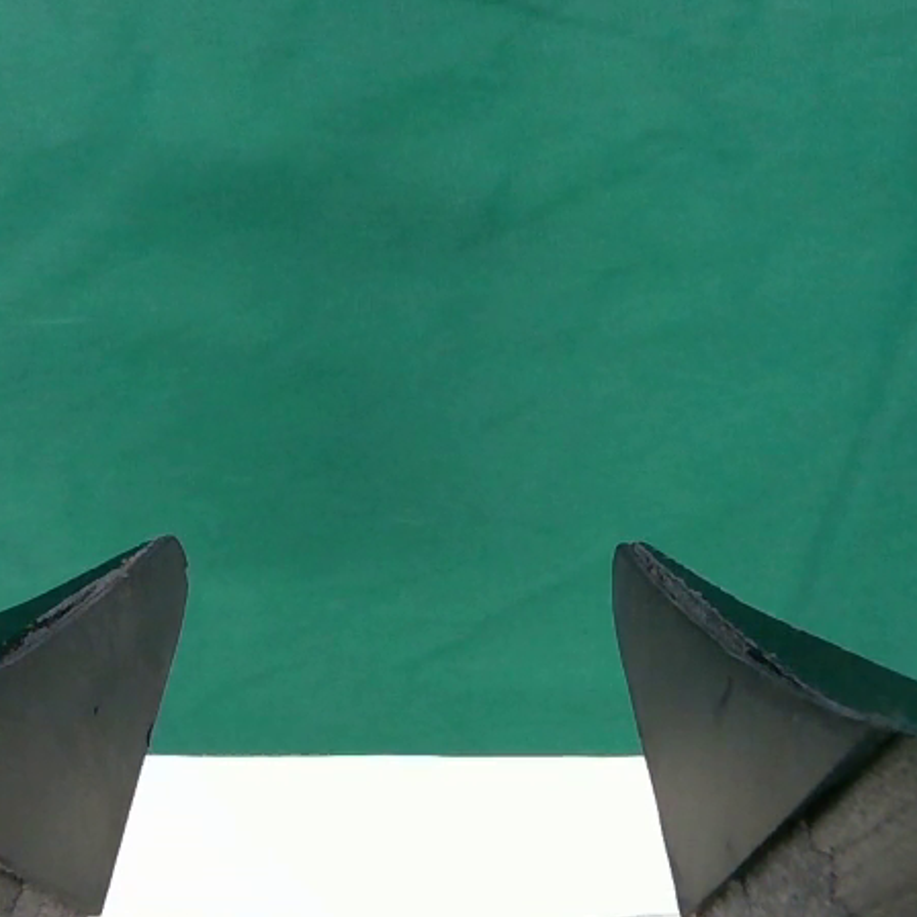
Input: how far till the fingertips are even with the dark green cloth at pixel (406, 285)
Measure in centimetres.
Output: 14.4 centimetres ahead.
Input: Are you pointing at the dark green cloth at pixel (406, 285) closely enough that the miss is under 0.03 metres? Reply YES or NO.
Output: NO
